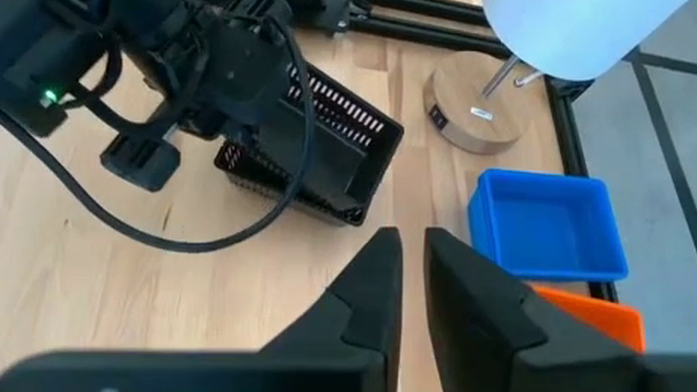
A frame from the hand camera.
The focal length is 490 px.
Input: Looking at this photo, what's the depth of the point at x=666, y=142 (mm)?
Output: 1936 millimeters
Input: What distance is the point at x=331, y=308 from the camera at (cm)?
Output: 7.1 centimeters
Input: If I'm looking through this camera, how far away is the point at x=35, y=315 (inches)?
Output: 16.9 inches
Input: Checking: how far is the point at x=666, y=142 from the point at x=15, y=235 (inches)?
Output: 85.9 inches
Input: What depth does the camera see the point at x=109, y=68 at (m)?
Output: 0.285 meters
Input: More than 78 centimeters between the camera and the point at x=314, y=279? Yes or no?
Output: no
